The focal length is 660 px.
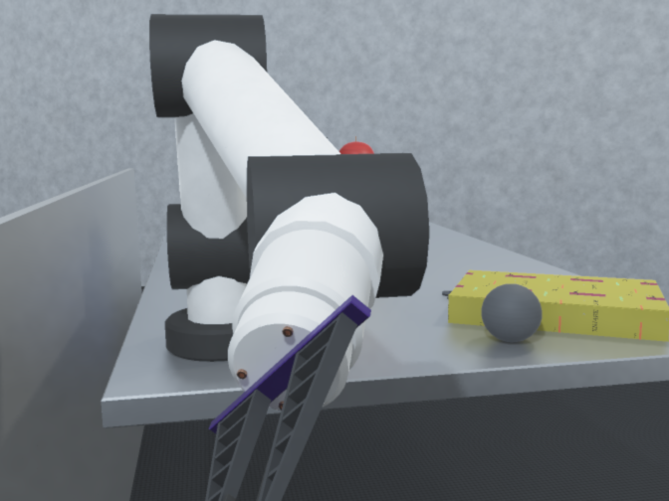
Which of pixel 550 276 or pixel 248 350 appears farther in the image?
pixel 550 276

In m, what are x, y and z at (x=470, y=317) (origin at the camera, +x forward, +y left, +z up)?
(0.835, -0.170, -0.084)

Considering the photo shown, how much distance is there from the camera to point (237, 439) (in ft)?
0.904

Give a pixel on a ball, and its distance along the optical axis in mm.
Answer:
[511,312], 732 mm

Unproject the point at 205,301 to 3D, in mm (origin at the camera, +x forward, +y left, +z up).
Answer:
(718, 141, -56)

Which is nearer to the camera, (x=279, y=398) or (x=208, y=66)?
(x=279, y=398)

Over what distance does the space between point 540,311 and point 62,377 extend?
28.84 inches

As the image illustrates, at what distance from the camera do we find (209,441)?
6.915 ft

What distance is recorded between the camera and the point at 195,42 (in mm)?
590

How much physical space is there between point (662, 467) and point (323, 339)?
2001 millimetres

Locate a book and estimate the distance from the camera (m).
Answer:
[573, 303], 0.793 m

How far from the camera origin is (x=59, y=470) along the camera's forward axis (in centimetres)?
98.4

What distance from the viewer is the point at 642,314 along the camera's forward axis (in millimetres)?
767

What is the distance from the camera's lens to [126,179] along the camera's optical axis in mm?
2046

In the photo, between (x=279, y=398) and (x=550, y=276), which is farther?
(x=550, y=276)

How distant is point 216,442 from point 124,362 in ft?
1.464

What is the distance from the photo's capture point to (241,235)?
0.702m

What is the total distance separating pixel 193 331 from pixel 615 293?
52.1 centimetres

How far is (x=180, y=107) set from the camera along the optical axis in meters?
0.614
